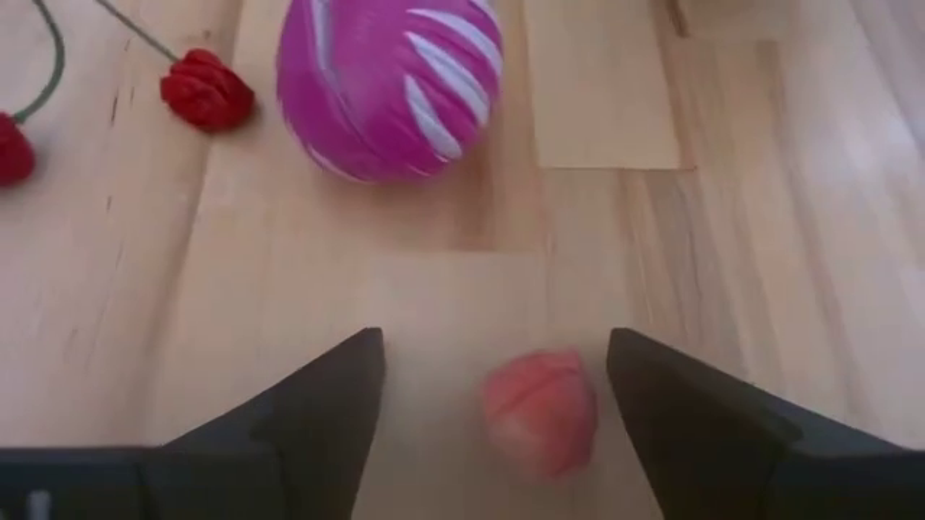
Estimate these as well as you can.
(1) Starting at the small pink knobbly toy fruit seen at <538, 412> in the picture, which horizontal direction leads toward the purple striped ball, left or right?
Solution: Left.
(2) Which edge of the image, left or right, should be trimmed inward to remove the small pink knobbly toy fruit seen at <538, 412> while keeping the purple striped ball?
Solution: Right.
